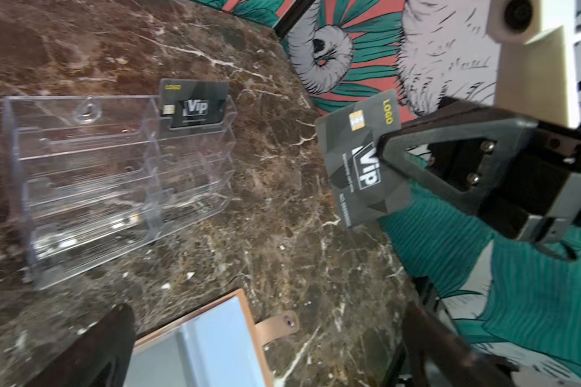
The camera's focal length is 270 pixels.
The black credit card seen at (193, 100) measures 45 mm across.
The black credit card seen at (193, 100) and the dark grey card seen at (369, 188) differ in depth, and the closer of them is the dark grey card.
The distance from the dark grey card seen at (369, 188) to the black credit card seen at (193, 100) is 191 mm.
